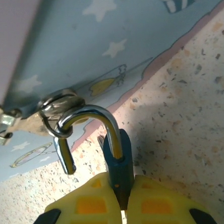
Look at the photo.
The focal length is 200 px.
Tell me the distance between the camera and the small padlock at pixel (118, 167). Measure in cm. 7.4 cm
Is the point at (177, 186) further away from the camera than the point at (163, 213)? Yep
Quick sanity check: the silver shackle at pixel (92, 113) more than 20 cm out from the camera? Nope
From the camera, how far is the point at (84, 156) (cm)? 12.8 cm
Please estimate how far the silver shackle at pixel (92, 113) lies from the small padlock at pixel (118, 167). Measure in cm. 2.4 cm
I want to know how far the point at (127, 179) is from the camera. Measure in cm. 7.7 cm
